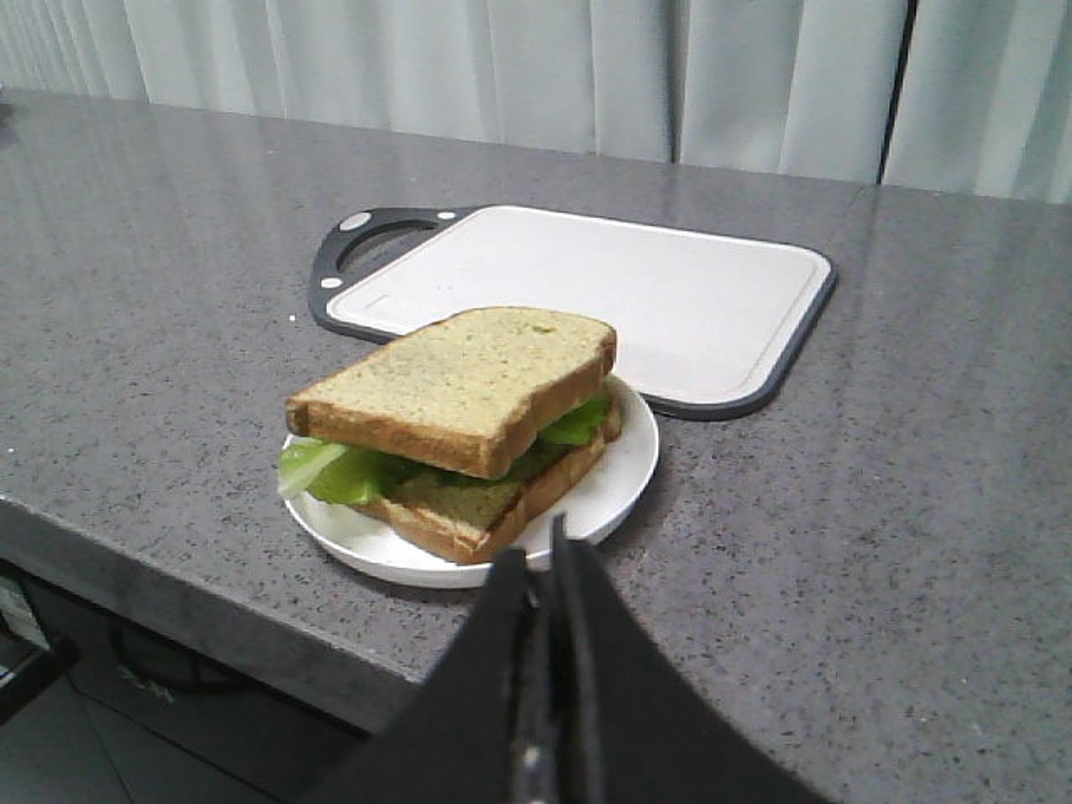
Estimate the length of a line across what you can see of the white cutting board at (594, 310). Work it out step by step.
Real size ≈ 34.8 cm
Opposite edges: (316, 270), (802, 340)
Size in pixels = √((802 - 316)² + (340 - 270)²) = 491 px
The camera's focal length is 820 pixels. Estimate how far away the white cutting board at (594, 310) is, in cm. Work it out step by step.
Distance from the camera = focal length × real size / size in pixels = 820 × 34.8 / 491 = 58.1 cm
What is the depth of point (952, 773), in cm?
26.8
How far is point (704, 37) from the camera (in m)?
0.756
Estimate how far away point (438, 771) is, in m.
0.065
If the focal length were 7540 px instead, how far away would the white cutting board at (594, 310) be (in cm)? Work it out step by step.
Distance from the camera = focal length × real size / size in pixels = 7540 × 34.8 / 491 = 534.4 cm
